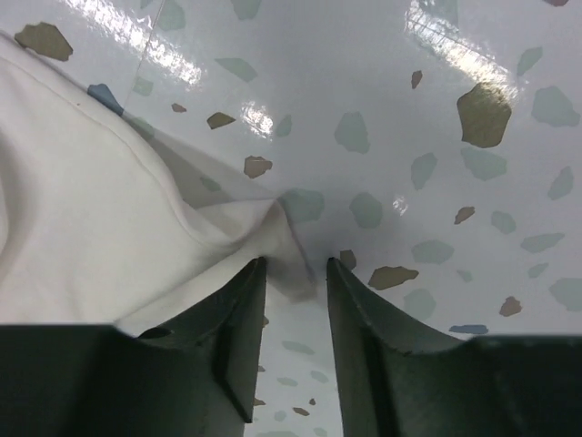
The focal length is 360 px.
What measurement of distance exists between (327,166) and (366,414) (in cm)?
8.4

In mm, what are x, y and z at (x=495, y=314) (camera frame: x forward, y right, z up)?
(154, 85, -39)

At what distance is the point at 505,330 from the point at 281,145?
0.13 metres

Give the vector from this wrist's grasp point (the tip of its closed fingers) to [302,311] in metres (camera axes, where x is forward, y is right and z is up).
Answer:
(0.017, 0.003, -0.023)

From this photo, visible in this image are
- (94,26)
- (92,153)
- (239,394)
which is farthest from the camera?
(92,153)

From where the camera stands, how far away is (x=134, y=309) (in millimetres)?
170

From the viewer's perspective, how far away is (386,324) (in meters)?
0.08

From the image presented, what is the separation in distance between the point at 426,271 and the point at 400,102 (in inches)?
2.75

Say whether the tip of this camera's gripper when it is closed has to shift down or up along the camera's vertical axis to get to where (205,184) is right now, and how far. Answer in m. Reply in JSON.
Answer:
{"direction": "up", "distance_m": 0.033}

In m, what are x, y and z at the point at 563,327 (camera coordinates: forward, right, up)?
(0.152, 0.114, -0.044)

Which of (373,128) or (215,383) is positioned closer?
(215,383)

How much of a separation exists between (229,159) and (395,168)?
0.197 feet

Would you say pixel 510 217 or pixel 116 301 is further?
pixel 116 301

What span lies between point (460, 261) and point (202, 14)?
0.419 feet

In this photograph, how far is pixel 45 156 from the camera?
138 millimetres

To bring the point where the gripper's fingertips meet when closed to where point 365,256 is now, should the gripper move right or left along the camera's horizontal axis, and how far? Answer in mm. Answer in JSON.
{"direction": "right", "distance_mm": 29}

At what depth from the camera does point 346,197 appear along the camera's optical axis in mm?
134

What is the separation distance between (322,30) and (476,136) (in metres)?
0.06

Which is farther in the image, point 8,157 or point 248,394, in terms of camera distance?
point 8,157

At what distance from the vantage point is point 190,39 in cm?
11.3

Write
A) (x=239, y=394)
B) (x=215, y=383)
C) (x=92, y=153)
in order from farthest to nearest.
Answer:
(x=92, y=153) → (x=239, y=394) → (x=215, y=383)

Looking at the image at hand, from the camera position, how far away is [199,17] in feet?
0.36

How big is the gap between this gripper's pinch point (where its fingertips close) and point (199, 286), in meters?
0.04

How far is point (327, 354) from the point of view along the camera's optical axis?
7.07 inches

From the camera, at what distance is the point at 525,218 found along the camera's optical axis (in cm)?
13.0

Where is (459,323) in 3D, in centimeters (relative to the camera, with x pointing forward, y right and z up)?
(15.8, 7.2, -4.4)

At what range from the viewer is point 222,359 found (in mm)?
67
